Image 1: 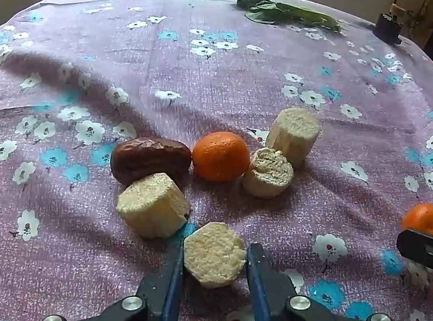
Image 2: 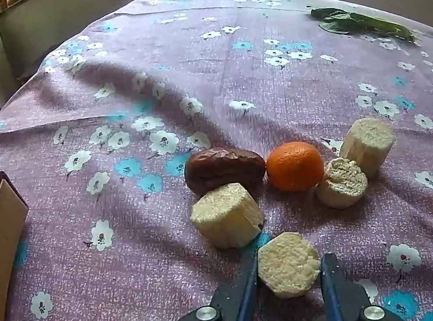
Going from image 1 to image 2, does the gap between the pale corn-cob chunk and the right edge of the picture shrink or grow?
shrink
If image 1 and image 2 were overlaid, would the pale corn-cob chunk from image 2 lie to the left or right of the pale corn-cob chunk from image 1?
right
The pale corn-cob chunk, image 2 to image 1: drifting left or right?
left
